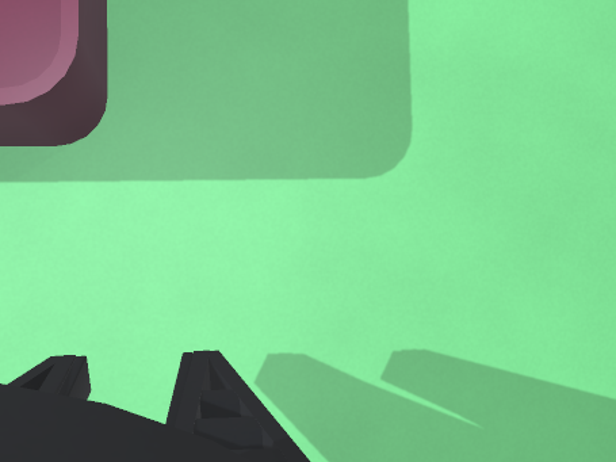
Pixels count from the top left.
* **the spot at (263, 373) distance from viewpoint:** 6.2 inches
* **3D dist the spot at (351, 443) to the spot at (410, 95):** 2.9 inches
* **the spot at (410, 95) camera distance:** 6.4 inches
